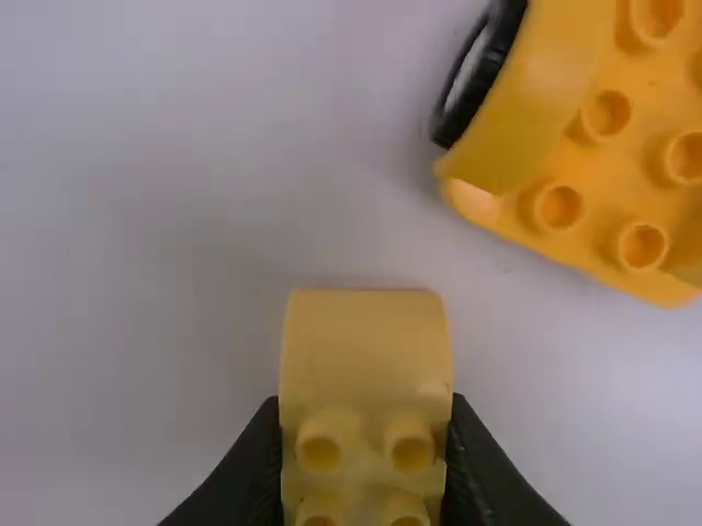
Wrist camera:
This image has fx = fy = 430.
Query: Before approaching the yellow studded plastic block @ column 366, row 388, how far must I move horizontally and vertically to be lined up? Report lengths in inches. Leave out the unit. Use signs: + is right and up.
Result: (+0.0, +0.8)
